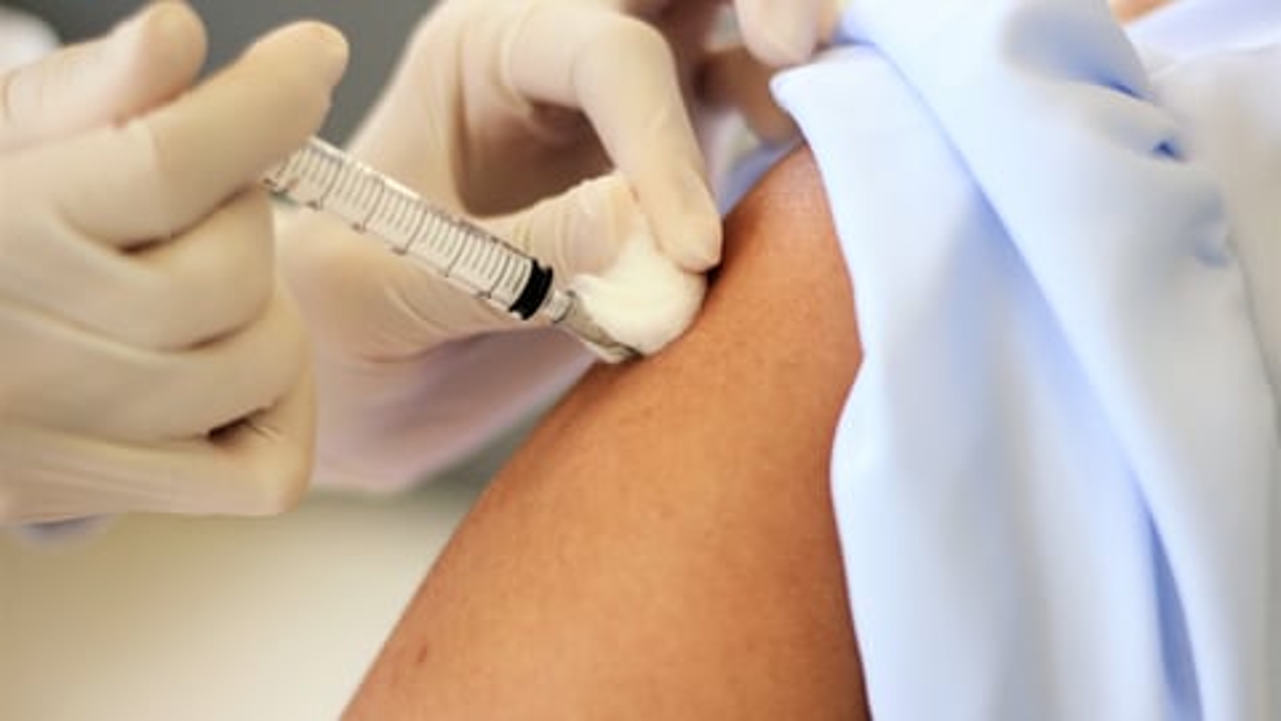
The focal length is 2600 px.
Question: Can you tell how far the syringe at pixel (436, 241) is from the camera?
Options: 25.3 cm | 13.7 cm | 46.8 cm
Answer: 46.8 cm

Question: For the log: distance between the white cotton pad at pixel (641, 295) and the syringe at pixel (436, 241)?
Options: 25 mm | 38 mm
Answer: 38 mm

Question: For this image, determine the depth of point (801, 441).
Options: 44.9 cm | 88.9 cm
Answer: 44.9 cm

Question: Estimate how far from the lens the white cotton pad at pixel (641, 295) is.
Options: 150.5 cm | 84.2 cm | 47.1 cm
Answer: 47.1 cm

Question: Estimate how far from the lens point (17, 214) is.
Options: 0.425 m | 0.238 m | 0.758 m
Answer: 0.425 m

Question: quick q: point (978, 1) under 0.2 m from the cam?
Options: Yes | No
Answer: No

